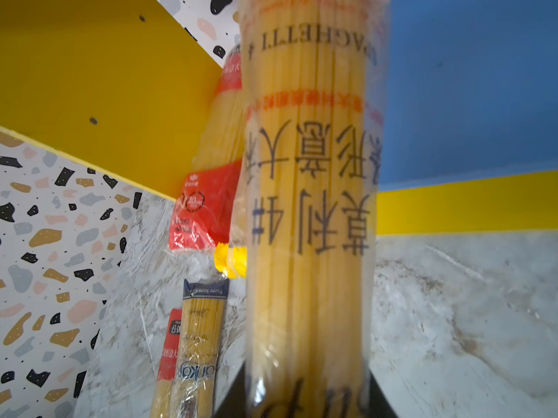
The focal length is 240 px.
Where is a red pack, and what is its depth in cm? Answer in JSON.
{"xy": [203, 206], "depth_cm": 23.3}
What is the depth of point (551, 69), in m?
0.148
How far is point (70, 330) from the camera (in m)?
0.632
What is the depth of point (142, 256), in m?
0.639
